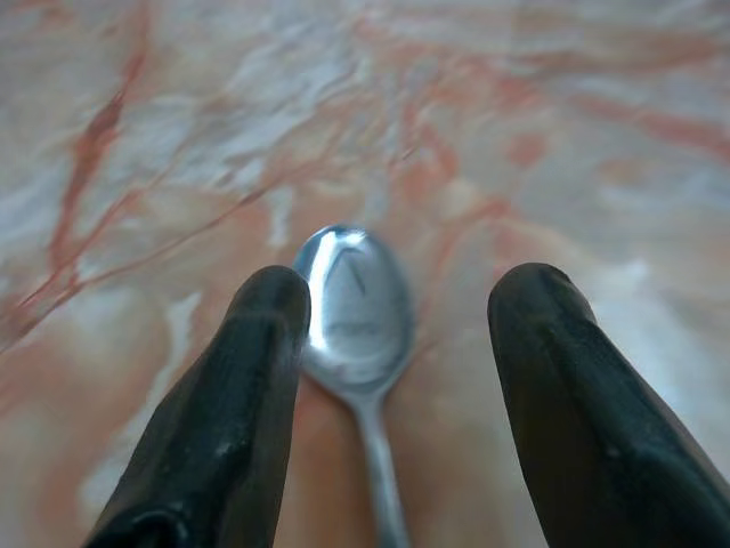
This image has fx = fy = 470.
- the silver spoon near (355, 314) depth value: 14.3 centimetres.
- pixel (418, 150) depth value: 22.3 centimetres.
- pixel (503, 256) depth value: 17.5 centimetres.
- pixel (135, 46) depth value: 32.8 centimetres.
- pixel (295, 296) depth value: 9.5 centimetres.
